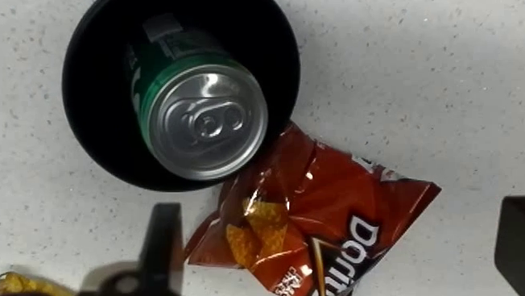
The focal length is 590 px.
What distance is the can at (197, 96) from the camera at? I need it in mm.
250 mm
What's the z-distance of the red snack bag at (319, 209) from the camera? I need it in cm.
38.0 cm
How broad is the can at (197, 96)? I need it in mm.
52 mm
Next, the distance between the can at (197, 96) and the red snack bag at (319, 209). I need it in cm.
15.9 cm
